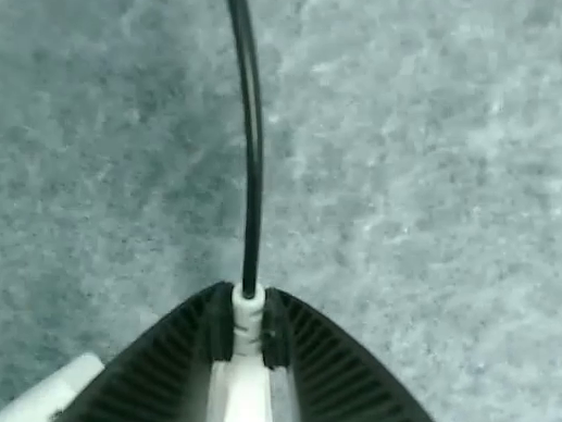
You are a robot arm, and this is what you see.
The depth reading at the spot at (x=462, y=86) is 14.7 cm.
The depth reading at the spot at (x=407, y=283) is 15.4 cm.
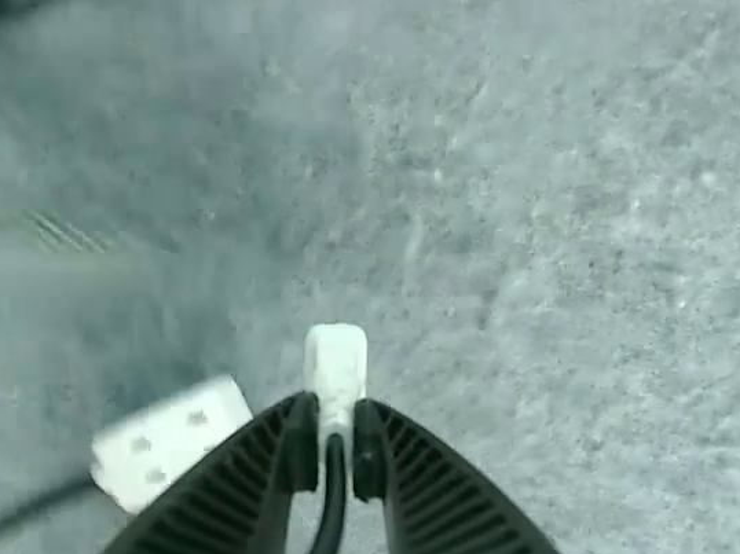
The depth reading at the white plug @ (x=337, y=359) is 14.1 cm.
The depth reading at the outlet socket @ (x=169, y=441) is 19.8 cm.
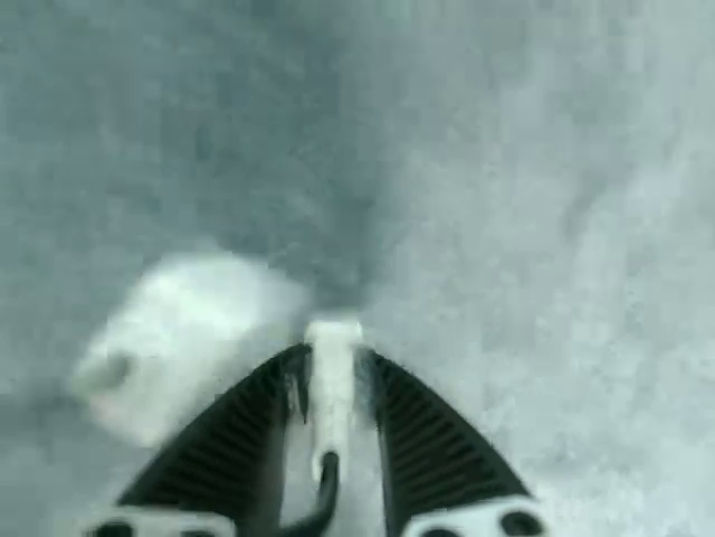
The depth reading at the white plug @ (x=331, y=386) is 11.8 cm.
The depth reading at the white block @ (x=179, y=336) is 13.0 cm.
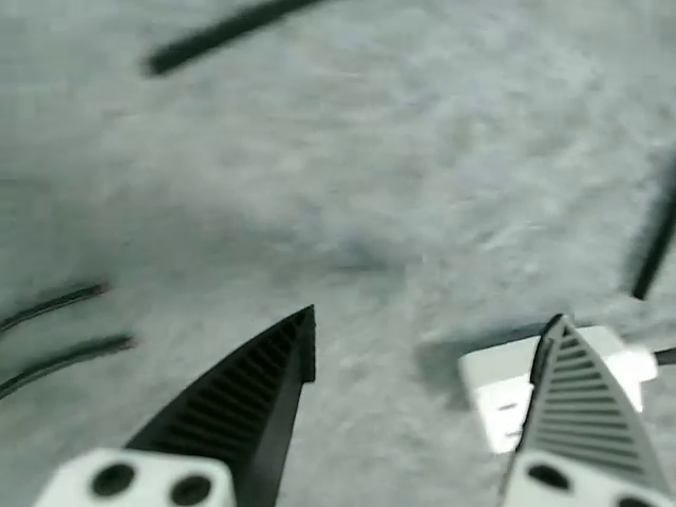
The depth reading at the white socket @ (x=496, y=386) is 16.0 cm.
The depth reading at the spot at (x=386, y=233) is 14.9 cm.
